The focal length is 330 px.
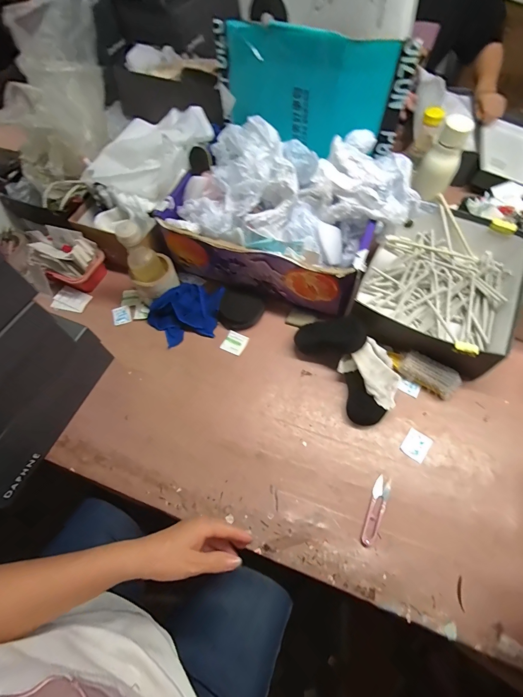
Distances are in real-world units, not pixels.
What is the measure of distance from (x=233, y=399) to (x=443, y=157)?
612 millimetres

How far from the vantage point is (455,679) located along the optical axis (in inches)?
35.00

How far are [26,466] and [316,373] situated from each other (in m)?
0.51

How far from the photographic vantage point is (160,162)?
0.66 meters

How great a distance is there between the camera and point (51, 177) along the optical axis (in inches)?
28.74

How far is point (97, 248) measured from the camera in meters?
0.70

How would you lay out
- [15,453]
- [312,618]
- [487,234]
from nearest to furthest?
[15,453] < [487,234] < [312,618]

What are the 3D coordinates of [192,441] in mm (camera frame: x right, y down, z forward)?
(-121, 163, 566)

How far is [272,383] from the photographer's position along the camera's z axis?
23.98 inches

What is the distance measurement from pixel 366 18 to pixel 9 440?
82.7cm

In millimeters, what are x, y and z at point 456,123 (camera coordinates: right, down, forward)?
(353, -408, 588)

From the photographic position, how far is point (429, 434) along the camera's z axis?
553 millimetres

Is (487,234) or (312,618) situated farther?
(312,618)

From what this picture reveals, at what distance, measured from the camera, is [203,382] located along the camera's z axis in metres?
0.62

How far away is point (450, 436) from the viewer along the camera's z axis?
548 millimetres

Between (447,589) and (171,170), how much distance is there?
83.4 cm

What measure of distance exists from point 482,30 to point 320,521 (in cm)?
139.5

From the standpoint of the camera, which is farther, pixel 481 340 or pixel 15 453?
pixel 481 340

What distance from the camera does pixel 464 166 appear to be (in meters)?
0.81

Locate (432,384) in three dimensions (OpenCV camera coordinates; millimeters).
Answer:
(298, 63, 566)

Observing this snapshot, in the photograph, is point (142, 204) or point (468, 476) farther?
point (142, 204)

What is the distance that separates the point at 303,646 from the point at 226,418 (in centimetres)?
115.9

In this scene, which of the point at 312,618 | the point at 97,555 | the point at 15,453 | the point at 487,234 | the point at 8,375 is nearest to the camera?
the point at 97,555
